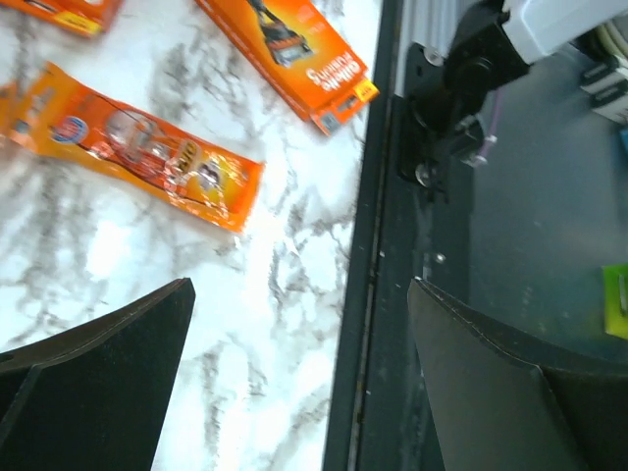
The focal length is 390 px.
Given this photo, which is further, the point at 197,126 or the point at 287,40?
the point at 287,40

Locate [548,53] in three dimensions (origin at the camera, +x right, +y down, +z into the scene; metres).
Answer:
(0.204, -0.164, 0.334)

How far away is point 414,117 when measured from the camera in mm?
458

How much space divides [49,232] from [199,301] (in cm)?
12.1

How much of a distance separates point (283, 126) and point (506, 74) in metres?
0.220

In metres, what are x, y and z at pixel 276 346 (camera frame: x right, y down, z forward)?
(-0.035, 0.092, 0.333)

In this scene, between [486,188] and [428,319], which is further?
[486,188]

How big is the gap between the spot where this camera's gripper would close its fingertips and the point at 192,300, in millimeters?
44

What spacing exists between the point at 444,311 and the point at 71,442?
0.095 m

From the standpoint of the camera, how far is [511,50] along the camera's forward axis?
13.39 inches

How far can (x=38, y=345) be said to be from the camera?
84 millimetres

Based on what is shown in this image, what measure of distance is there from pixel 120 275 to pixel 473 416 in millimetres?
278

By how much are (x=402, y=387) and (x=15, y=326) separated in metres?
0.325

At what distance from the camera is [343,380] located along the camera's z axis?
0.354 metres

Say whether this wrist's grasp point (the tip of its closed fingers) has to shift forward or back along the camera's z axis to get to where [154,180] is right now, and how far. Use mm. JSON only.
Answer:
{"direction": "forward", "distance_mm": 151}

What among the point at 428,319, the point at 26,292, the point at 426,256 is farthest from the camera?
the point at 426,256

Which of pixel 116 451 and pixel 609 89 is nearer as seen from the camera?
pixel 116 451

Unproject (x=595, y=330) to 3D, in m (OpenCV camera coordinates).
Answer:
(0.384, 0.124, 0.524)

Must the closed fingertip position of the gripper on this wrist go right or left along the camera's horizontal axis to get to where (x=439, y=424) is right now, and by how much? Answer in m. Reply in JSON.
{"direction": "right", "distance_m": 0.043}

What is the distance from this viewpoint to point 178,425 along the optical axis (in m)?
0.286

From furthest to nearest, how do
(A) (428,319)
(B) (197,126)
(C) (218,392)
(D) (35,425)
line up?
1. (B) (197,126)
2. (C) (218,392)
3. (A) (428,319)
4. (D) (35,425)

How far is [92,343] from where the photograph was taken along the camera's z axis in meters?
0.085

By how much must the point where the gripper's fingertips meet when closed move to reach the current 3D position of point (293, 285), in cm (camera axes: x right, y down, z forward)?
(-1.5, 2.2, 20.5)

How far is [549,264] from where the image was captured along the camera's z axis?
0.517 meters

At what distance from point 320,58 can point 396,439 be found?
389 millimetres

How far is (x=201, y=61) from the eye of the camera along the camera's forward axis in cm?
36.7

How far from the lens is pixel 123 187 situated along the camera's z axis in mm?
310
